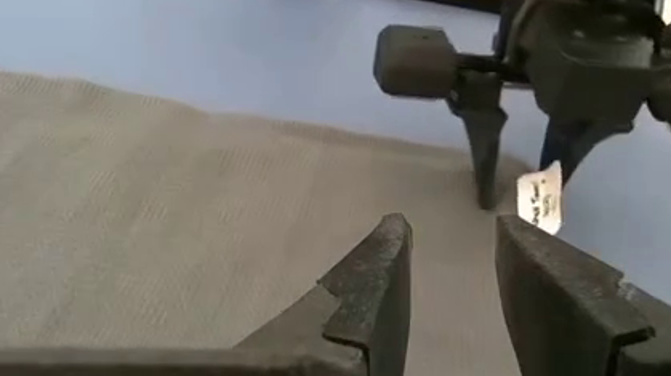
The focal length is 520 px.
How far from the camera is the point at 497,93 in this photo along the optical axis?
0.275 m

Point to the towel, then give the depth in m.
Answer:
[125,184], 0.328 m

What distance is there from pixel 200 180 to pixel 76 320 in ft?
0.345

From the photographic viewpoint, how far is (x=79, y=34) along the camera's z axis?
1.437ft

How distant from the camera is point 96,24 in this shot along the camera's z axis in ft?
1.477

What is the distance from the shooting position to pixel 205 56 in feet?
1.413

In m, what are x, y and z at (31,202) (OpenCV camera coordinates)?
(-0.169, 0.007, 0.313)

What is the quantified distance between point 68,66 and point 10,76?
0.036 metres

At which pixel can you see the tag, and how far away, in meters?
(540, 197), 0.312 meters

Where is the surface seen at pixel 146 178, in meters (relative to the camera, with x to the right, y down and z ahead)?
(-0.113, -0.006, 0.332)

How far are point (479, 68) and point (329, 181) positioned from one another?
0.405 ft

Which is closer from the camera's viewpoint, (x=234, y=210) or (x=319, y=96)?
(x=234, y=210)

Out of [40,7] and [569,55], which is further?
[40,7]

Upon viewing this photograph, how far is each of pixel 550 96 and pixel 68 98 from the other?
0.322m

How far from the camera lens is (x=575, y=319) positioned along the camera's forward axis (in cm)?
6.5

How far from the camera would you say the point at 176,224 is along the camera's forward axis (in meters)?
0.309

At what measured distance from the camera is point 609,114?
0.224 m

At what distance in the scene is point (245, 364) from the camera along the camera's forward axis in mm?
37

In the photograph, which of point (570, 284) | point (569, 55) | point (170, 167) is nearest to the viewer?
point (570, 284)
